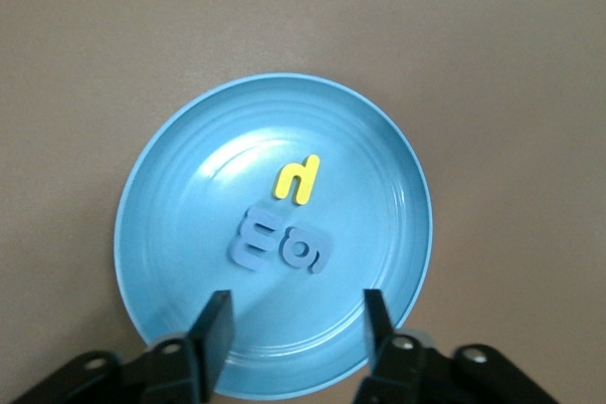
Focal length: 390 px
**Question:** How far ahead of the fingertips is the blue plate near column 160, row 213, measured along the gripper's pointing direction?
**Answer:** 6.7 centimeters

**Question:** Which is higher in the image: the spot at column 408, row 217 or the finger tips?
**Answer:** the spot at column 408, row 217

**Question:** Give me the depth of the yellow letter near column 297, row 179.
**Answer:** 25.6 centimeters

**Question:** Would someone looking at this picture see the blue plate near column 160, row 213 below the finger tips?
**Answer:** no

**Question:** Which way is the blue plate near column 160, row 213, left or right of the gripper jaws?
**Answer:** left

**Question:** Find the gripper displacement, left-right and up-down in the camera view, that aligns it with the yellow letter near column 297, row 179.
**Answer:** left: 0.5 centimeters, up: 3.9 centimeters

